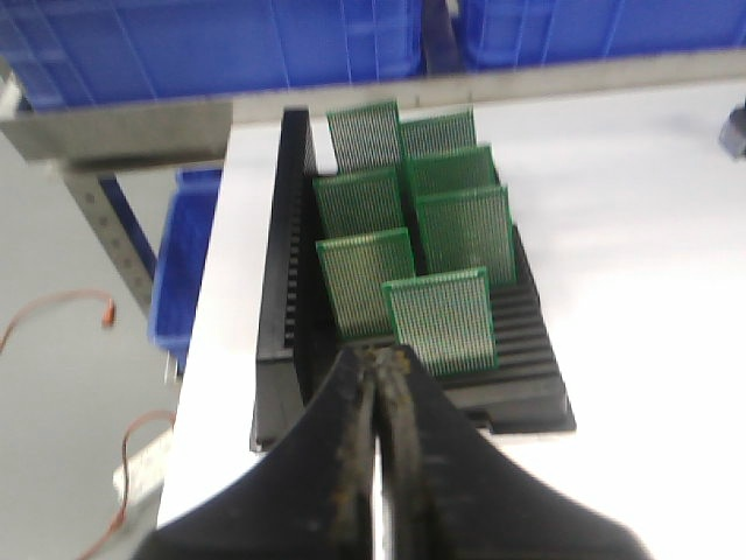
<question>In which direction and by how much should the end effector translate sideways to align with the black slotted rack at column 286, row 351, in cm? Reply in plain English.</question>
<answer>I need to move sideways to line up with the black slotted rack at column 286, row 351, and the move is 4.2 centimetres left.</answer>
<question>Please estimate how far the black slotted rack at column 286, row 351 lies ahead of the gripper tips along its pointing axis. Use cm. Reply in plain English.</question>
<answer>The gripper's remaining advance to be level with the black slotted rack at column 286, row 351 is 16.1 centimetres.</answer>
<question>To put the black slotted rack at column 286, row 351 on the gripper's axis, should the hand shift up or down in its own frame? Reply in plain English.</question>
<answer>In the end effector's frame, pointing straight at the black slotted rack at column 286, row 351 requires the gripper to move down.</answer>
